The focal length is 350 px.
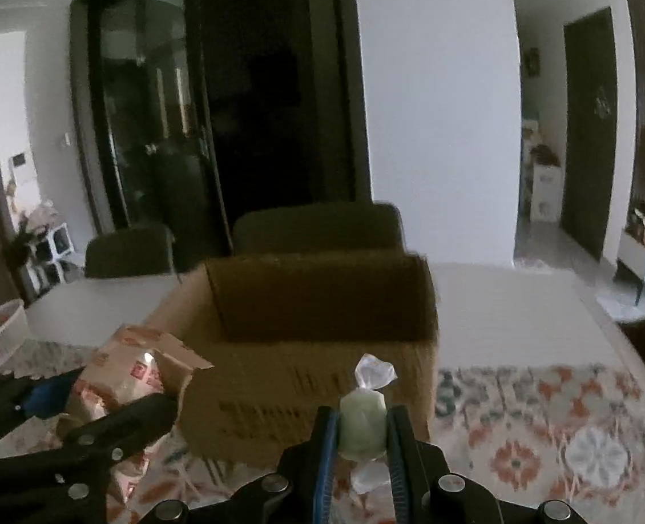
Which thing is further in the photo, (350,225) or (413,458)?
(350,225)

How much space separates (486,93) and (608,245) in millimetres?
1834

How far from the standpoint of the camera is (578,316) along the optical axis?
43.4 centimetres

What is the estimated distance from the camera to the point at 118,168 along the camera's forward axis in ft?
5.661

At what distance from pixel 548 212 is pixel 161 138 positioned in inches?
131.13

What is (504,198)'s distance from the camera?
1274 millimetres

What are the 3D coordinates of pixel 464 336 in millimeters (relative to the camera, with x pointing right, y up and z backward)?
(190, -97, -437)

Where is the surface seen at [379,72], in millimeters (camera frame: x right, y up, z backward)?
(191, 728, -1189)

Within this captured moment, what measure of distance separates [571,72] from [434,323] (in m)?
3.569

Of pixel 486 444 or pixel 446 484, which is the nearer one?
pixel 446 484

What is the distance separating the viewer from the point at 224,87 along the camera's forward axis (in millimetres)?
1472

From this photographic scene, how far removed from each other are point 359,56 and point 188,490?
1.376m

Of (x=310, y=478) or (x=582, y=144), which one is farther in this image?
(x=582, y=144)

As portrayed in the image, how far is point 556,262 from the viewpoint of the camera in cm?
225.4

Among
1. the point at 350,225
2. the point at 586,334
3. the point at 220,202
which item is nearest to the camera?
the point at 586,334

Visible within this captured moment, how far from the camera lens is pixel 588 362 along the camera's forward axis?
342 millimetres

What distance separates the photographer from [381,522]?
22.3 centimetres

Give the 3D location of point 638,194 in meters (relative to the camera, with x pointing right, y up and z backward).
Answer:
(2.103, 0.586, -1.656)

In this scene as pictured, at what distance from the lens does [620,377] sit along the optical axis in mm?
303

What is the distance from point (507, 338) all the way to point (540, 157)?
3429mm

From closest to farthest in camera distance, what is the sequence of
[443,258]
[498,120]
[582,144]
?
[498,120], [443,258], [582,144]

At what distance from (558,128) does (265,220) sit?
132.86 inches

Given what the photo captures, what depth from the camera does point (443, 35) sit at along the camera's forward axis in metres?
1.076
